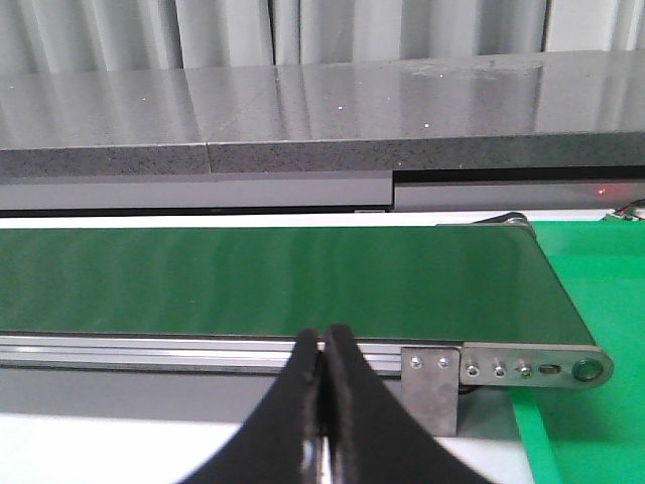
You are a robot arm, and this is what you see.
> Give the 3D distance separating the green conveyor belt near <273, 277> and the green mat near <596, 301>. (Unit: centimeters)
approx 27.7 centimeters
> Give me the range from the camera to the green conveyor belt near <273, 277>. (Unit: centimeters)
Close to 36.4 centimeters.
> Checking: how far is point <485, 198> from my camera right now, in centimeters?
Depth: 60.1 centimeters.
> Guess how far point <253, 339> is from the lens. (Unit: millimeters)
Depth: 303 millimeters.
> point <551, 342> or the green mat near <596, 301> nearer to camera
That's point <551, 342>.
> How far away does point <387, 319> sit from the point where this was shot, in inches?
Estimated at 12.3 inches.
